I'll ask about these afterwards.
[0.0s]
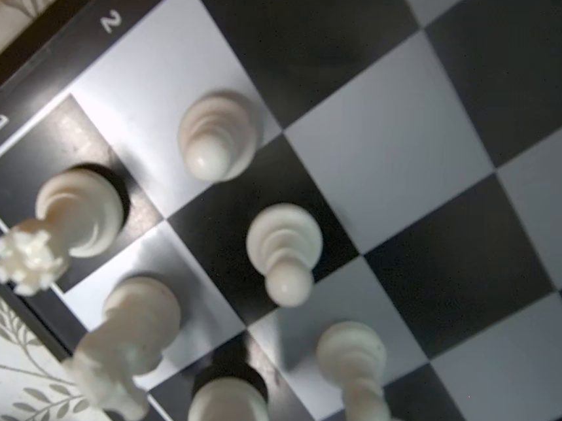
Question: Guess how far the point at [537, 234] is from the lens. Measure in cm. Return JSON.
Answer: {"result_cm": 10.2}

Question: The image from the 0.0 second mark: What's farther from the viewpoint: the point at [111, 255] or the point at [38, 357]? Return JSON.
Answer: {"result": "point at [38, 357]"}

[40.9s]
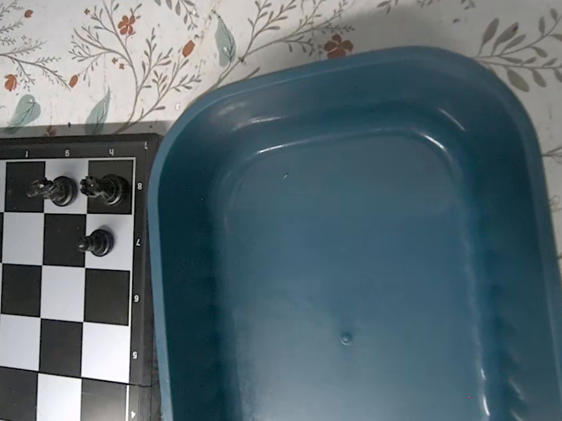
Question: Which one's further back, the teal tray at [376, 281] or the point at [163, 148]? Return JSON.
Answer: {"result": "teal tray at [376, 281]"}

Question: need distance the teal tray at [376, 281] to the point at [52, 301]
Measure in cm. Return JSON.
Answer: {"result_cm": 19.8}

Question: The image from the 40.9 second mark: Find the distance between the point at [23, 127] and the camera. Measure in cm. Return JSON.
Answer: {"result_cm": 29.4}

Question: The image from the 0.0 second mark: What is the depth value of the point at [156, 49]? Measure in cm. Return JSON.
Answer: {"result_cm": 8.6}

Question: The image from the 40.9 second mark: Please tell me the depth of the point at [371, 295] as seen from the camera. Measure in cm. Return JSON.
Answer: {"result_cm": 24.5}

